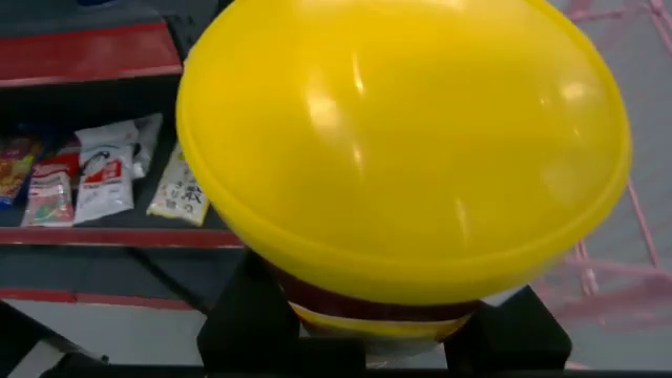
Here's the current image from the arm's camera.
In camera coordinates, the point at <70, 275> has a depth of 114 cm.
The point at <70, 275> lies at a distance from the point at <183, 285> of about 41 cm.
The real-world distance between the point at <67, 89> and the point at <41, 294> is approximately 76 cm.
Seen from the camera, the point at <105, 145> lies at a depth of 76 cm.
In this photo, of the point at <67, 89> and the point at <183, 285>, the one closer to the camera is the point at <67, 89>.
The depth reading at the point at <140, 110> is 82 cm.
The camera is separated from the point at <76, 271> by 114 cm.
